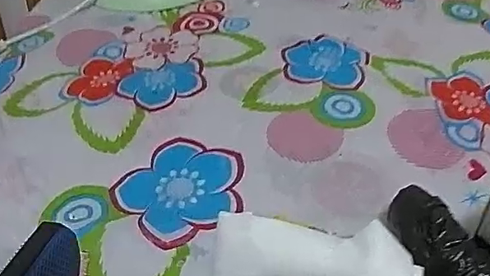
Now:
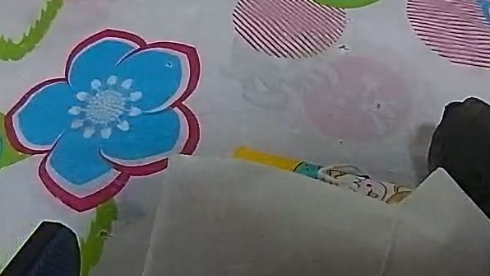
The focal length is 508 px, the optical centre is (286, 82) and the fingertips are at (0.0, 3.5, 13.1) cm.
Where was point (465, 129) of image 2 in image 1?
[406, 203]
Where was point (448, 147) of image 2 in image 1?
[395, 214]
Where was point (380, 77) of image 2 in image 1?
[363, 175]
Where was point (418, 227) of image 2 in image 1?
[363, 255]
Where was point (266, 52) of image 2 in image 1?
[288, 158]
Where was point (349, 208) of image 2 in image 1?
[326, 236]
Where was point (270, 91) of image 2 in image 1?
[290, 182]
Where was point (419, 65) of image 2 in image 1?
[391, 167]
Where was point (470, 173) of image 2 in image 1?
[405, 228]
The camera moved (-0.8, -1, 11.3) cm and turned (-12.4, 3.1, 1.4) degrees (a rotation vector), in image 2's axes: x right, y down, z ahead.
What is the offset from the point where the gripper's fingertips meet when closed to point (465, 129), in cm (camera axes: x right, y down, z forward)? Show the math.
Same point in image 1: (406, 203)
Lens distortion: small
Corrected for the turn = (406, 203) rotated by (12.4, -3.1, -1.4) degrees = (376, 88)
Parallax in x = 376 - 465 = -89 px
Pixels from centre = 376 - 286 = 90 px
Depth = (focal length * move right - pixels from centre * move ahead) / parallax = (508 * (-0.8) - 90 * 11.3) / (-89) = (-406.4 - 1017) / (-89) = -1423.4 / (-89) = 16.0 cm
Right of the camera ~ 6.0 cm
Down from the camera ~ 1.6 cm
Offset = (right, down, depth) - fingertips = (6.0, 1.6, 16.0) - (0.0, 3.5, 13.1) = (6.0, -1.9, 2.9) cm
Would closing now pinch that exact spot? no
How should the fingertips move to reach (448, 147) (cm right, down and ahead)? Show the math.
Same point in image 1: (395, 214)
Lens distortion: small
Corrected for the turn = (395, 214) rotated by (12.4, -3.1, -1.4) degrees = (365, 98)
Parallax in x = 365 - 448 = -83 px
Pixels from centre = 365 - 286 = 79 px
Depth = (focal length * move right - pixels from centre * move ahead) / parallax = (508 * (-0.8) - 79 * 11.3) / (-83) = (-406.4 - 892.7) / (-83) = -1299.1 / (-83) = 15.7 cm
Right of the camera ~ 5.2 cm
Down from the camera ~ 2.1 cm
Offset = (right, down, depth) - fingertips = (5.2, 2.1, 15.7) - (0.0, 3.5, 13.1) = (5.2, -1.4, 2.6) cm
Would closing now pinch that exact spot? no
